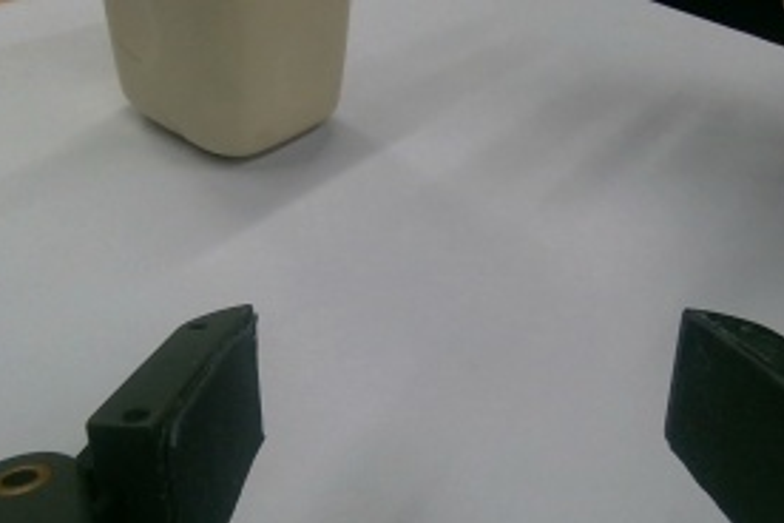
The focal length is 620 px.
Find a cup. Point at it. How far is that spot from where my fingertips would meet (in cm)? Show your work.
Where the fingertips would meet: at (458, 352), depth ≈ 11.2 cm
Cup: at (231, 66), depth ≈ 23.6 cm
Forward = object depth - fingertip depth = 23.6 - 11.2 = 12.4 cm
Right of the fingertips ≈ -7.6 cm
Down from the fingertips ≈ -10.7 cm
Straight-line distance = sqrt(forward^2 + right^2 + down^2) = sqrt(12.4^2 + (-7.6)^2 + (-10.7)^2) = 18.1 cm
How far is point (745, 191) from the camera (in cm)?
32.6
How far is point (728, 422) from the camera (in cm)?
9.0
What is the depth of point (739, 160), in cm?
34.9
